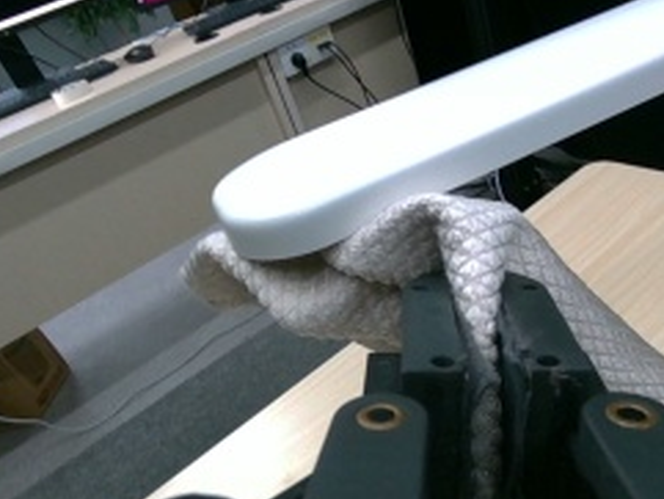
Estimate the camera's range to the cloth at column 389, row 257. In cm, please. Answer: 10.5 centimeters
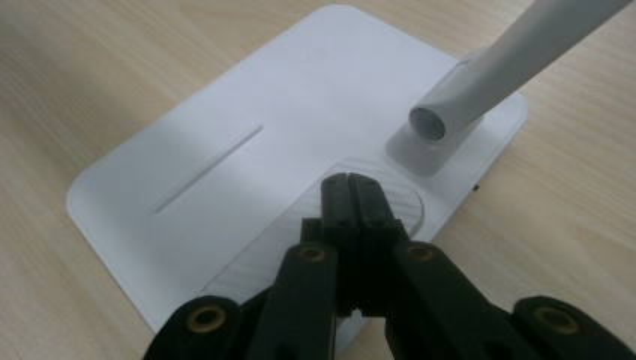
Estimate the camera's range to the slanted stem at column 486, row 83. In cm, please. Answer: 8.9 centimeters
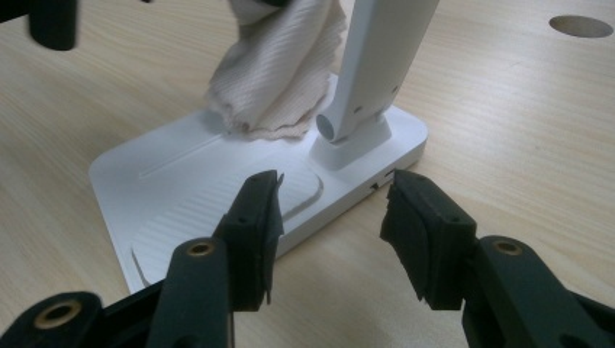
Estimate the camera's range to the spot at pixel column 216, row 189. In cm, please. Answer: 16.1 centimeters
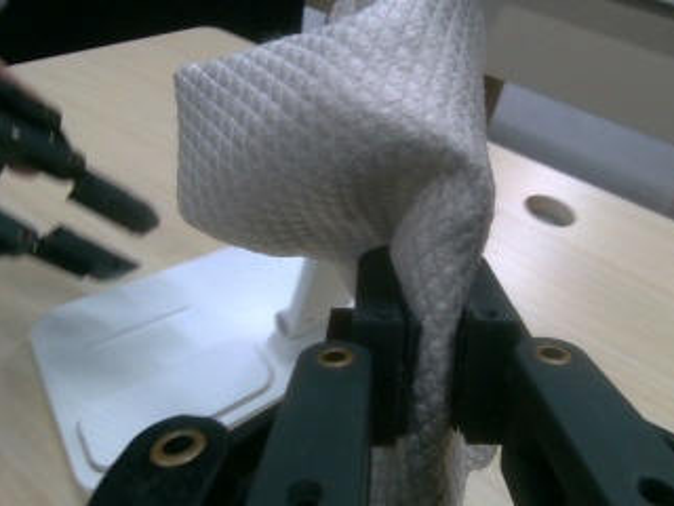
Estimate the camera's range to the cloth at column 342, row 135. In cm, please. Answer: 8.0 centimeters
